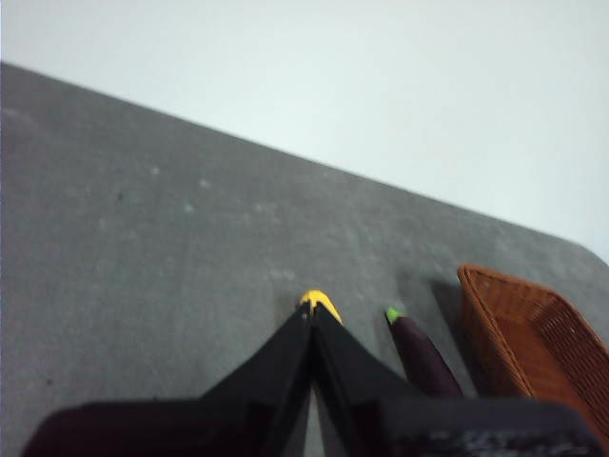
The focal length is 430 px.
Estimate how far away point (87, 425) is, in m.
0.05
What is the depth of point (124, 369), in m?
0.33
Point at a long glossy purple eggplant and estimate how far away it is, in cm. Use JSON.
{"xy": [428, 371], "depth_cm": 43.0}
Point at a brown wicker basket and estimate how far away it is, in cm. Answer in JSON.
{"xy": [538, 349], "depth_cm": 58.7}
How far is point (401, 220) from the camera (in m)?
0.75
